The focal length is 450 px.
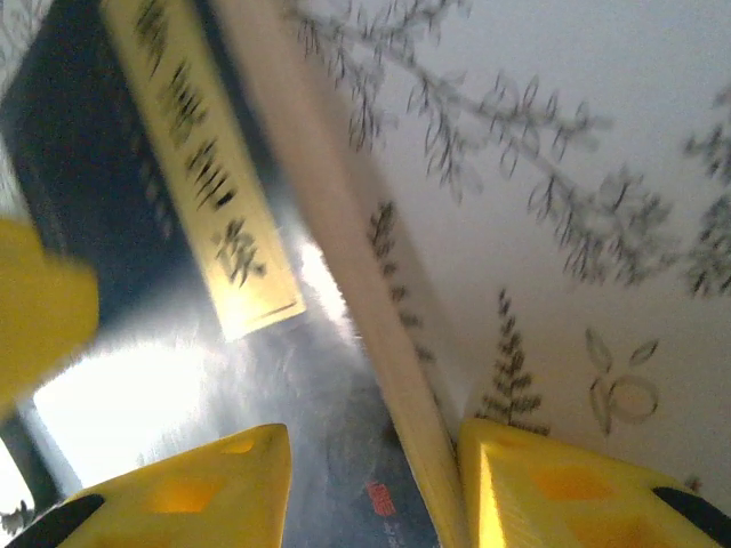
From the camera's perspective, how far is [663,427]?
7.3cm

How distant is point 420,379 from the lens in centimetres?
9.3

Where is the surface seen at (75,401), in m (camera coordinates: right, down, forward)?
(-0.122, 0.053, 0.184)

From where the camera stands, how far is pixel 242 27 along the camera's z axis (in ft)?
0.31

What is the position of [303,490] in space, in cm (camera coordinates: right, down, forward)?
(-1.6, 5.4, 11.0)

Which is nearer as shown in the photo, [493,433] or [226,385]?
[493,433]

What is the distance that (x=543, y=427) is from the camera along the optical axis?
0.08 meters

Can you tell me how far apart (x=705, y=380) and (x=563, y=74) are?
53 mm

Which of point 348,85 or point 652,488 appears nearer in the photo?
point 652,488

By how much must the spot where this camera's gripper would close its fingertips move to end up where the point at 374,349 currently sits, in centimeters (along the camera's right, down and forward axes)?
(0.0, -2.0, -0.2)

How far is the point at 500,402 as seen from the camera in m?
0.09

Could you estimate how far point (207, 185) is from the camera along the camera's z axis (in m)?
0.10

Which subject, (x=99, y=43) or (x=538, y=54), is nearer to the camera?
(x=538, y=54)

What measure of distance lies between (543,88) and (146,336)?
4.98 inches

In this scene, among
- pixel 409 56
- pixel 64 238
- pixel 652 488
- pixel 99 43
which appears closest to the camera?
pixel 652 488

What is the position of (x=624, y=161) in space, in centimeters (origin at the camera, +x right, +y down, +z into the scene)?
(4.0, -1.7, 6.8)

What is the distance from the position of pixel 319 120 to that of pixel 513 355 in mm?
63

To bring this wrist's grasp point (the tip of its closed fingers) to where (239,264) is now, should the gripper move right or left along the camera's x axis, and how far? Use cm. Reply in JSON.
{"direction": "left", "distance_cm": 3.1}

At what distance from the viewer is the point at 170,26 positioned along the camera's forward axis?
0.10m

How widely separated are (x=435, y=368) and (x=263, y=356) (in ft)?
0.14

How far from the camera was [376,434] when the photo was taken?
94 millimetres

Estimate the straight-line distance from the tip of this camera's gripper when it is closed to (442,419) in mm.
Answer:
15

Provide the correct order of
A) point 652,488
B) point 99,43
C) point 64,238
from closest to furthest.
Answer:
point 652,488, point 99,43, point 64,238

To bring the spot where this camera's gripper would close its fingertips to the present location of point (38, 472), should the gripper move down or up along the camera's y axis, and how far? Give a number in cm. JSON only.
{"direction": "down", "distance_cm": 6.5}

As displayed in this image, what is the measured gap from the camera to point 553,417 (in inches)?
3.24

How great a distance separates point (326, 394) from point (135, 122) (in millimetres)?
86

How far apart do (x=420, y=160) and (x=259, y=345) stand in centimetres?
5.7
